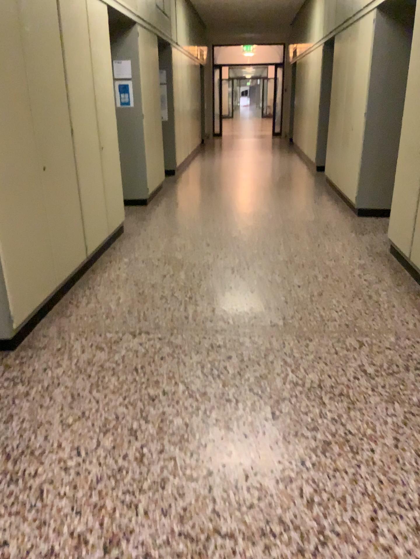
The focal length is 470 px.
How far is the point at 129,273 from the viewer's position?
397 cm

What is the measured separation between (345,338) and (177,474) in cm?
144

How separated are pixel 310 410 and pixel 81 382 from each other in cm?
118

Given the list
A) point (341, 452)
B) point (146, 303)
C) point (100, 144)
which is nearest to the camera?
point (341, 452)

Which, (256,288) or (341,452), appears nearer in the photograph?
(341,452)

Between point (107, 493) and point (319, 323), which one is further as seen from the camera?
point (319, 323)

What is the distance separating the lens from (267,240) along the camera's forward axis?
477 cm

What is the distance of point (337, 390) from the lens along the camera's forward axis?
2352mm

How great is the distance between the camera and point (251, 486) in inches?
70.2

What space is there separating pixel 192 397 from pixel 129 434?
38 cm

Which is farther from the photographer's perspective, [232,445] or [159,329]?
[159,329]

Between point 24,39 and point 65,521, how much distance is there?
8.26 feet

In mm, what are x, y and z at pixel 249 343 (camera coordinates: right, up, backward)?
(244, -421, -2838)

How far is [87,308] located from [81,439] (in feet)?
4.56

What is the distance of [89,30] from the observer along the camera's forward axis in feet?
12.3

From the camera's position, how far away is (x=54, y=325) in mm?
3051

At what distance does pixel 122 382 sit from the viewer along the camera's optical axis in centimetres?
245

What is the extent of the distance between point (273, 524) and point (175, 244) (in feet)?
10.9

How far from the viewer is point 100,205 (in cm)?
416

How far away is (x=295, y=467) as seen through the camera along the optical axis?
1.87 m

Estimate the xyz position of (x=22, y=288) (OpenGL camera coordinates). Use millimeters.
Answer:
(-1082, -86, -2711)

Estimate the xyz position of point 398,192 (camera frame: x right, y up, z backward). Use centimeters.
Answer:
(156, 67, -388)

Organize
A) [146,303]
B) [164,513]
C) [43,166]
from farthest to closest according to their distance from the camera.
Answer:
[146,303] → [43,166] → [164,513]
